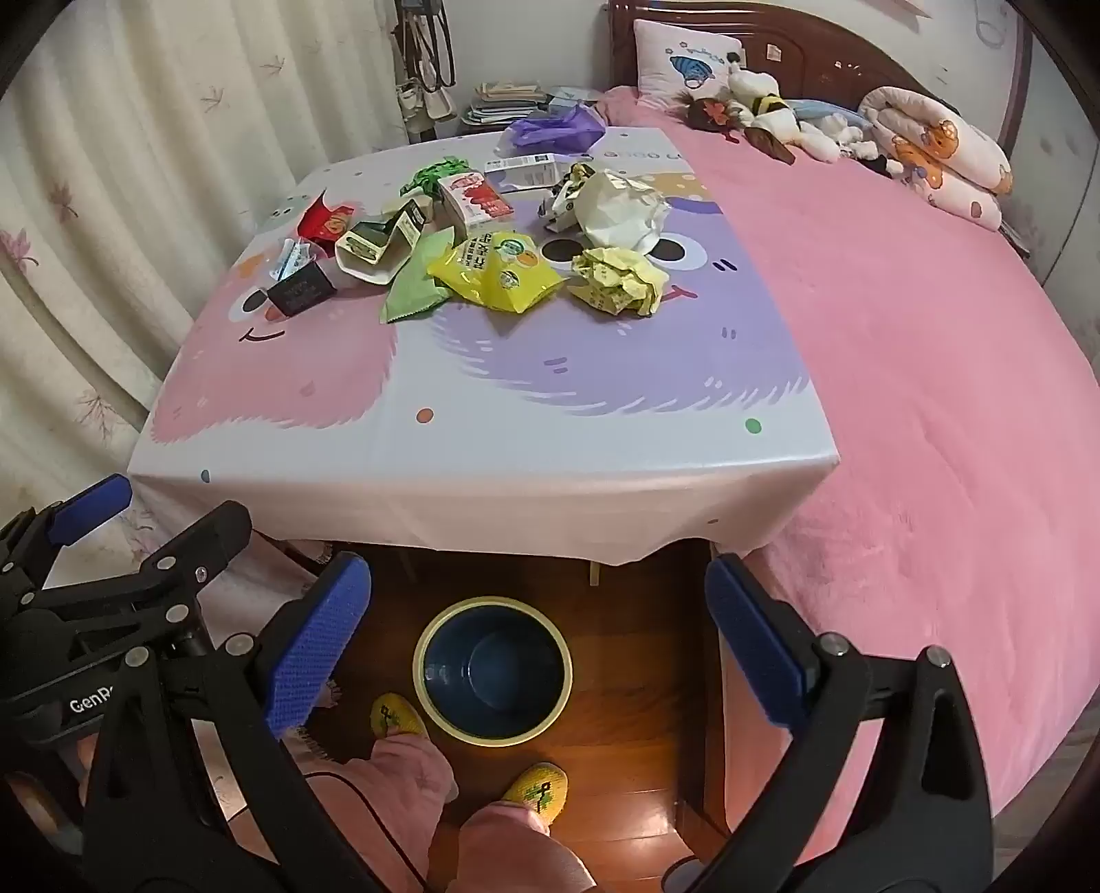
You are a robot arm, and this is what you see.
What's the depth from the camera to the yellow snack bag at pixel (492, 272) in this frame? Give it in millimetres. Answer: 320 millimetres
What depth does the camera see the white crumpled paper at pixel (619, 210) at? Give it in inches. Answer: 12.8 inches
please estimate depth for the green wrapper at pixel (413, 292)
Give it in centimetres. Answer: 33.5 centimetres
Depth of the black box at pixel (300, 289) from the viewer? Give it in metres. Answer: 0.349 metres
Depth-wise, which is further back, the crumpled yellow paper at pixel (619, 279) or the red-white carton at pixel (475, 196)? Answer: the red-white carton
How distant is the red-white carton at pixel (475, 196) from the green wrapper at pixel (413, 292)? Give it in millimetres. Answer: 134 millimetres
